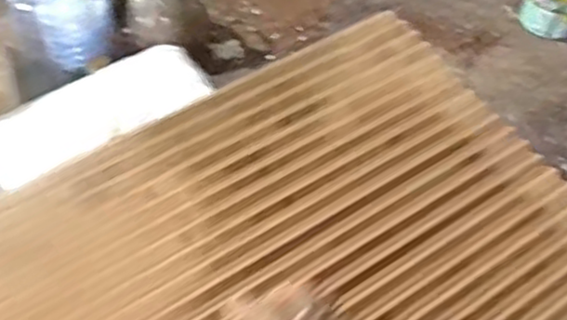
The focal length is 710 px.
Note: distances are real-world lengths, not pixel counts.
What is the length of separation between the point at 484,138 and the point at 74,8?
1.413 feet

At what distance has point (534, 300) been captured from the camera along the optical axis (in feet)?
1.91

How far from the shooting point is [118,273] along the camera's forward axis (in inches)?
23.82

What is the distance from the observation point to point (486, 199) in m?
0.65

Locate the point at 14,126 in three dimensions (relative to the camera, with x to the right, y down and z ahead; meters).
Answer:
(-0.257, -0.032, 0.679)

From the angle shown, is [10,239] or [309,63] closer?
[10,239]

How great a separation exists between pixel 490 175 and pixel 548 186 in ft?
0.17

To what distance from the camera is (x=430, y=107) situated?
69.6cm

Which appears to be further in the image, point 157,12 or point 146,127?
point 157,12

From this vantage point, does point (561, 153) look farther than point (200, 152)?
Yes

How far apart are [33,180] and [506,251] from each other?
421 mm

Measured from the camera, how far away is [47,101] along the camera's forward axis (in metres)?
0.70

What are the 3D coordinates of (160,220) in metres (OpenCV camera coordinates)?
(-0.108, 0.053, 0.624)

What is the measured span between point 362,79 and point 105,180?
0.27 metres

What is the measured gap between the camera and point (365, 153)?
66.0 centimetres

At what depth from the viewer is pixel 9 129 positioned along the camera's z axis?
677 mm

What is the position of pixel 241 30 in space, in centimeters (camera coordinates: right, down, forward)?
(-5.1, -15.5, 84.7)

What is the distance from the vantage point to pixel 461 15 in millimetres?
876

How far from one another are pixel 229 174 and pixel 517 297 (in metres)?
0.26

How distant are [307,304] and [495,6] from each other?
0.55 meters

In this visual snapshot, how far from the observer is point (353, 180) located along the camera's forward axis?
641 mm

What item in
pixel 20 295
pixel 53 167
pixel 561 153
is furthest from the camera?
pixel 561 153

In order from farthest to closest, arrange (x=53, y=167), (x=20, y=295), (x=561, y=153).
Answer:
(x=561, y=153) → (x=53, y=167) → (x=20, y=295)
